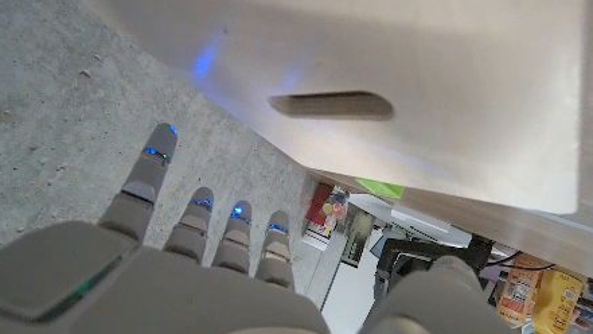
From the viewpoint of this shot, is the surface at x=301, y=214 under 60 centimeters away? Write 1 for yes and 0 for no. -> 0
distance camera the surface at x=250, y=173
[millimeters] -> 689 millimeters
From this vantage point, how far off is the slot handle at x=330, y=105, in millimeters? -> 125 millimeters
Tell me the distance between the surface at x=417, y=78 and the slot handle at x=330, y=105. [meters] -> 0.046 meters
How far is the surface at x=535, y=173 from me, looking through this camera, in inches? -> 3.9 inches
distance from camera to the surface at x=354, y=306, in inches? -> 87.9 inches
